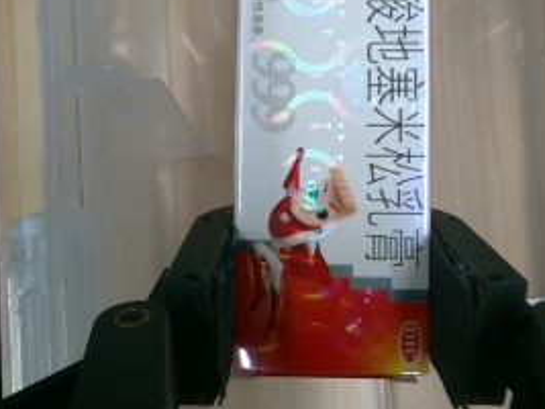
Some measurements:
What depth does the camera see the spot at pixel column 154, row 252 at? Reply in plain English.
Approximately 19.0 cm.
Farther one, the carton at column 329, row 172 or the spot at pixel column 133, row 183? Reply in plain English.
Looks like the spot at pixel column 133, row 183.
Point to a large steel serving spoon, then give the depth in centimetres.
I can't tell, because I don't see any large steel serving spoon.
